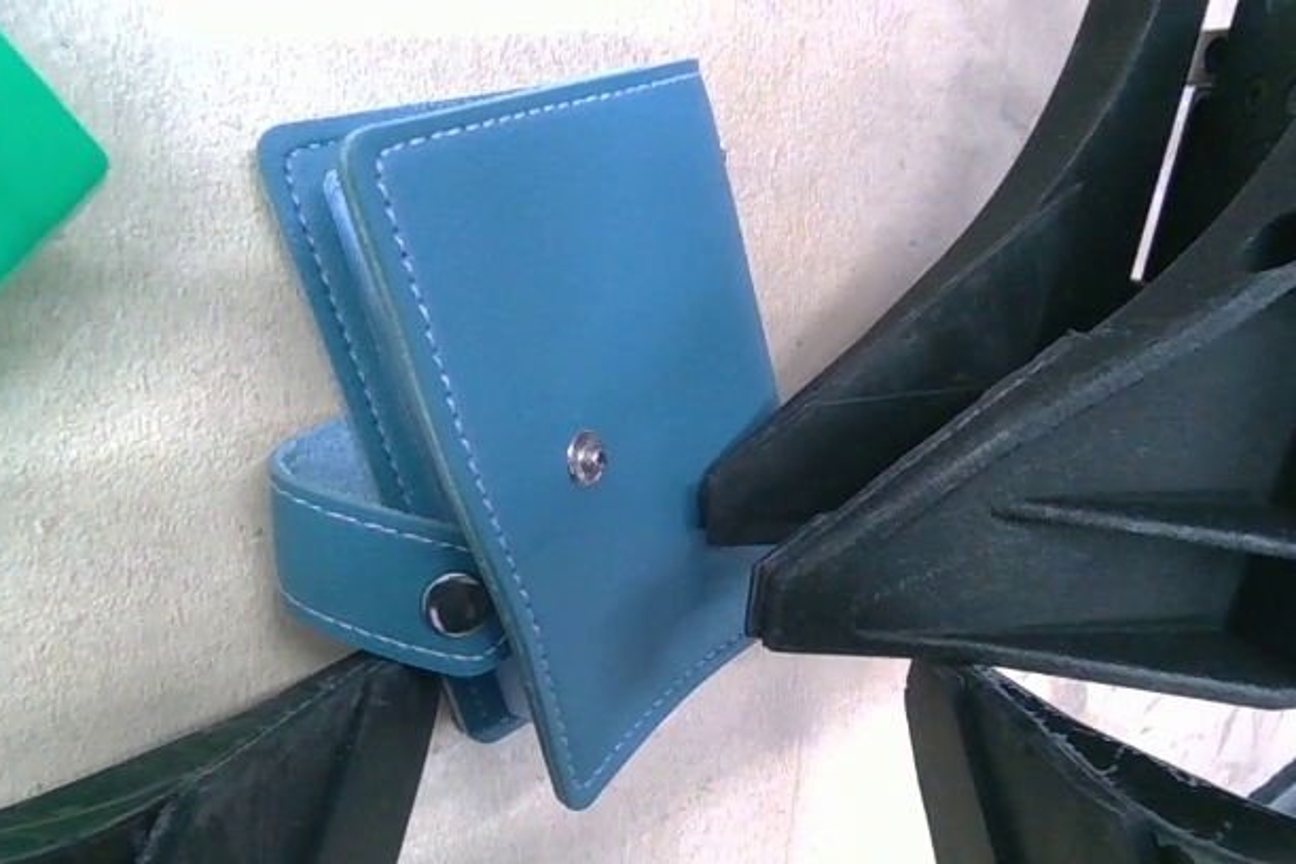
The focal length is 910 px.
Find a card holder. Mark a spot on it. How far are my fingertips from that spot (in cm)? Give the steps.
Where the fingertips would meet: at (668, 666), depth ≈ 14.8 cm
Card holder: at (513, 227), depth ≈ 12.3 cm
Forward = object depth - fingertip depth = 12.3 - 14.8 = -2.5 cm
Right of the fingertips ≈ -2.0 cm
Down from the fingertips ≈ -6.3 cm
Straight-line distance = √(forward² + right² + down²) = √((-2.5)² + (-2.0)² + (-6.3)²) = 7.1 cm
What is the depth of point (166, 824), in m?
0.08
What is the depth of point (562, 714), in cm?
14.0
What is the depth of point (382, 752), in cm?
12.5
